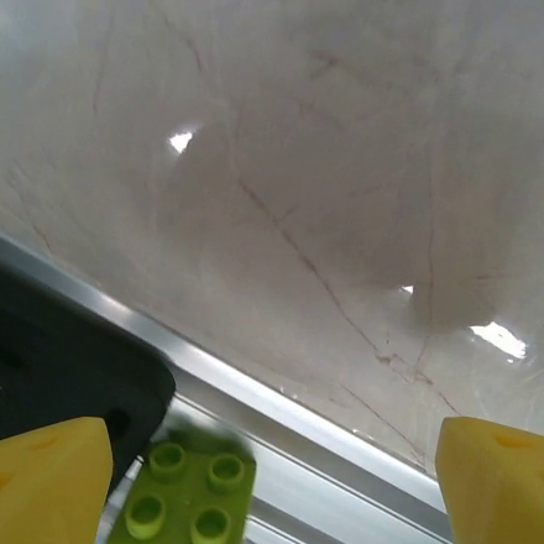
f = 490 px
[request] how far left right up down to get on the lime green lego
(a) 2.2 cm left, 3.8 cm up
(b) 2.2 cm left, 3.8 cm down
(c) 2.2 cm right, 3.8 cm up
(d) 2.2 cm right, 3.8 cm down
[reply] (b)
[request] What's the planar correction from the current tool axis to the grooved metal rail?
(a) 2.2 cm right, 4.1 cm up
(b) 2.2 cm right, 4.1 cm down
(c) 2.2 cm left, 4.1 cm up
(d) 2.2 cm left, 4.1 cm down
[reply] (b)
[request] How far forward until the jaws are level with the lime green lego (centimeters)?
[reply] 1.4 cm
